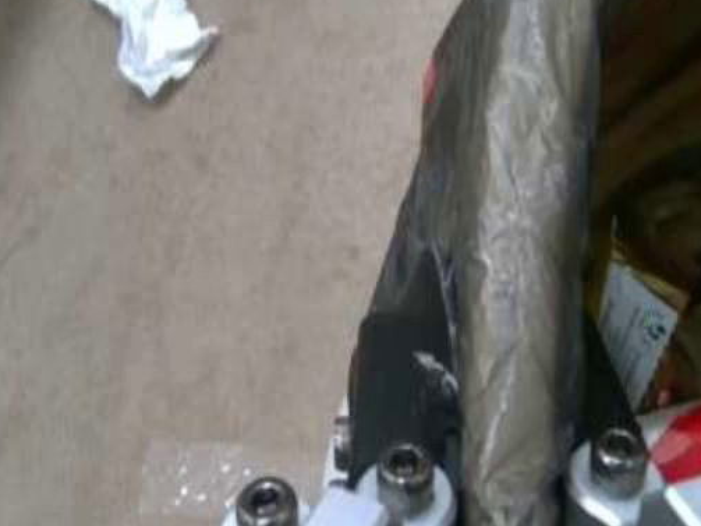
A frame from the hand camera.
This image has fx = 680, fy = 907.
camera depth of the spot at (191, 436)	0.528 meters
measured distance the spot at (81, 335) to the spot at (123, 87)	0.223 meters
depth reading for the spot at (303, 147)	0.649 meters
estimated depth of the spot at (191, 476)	0.514 meters
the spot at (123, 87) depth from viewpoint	0.711 meters
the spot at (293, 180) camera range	0.632 meters
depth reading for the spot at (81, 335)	0.580 meters
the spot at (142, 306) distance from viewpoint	0.586 meters
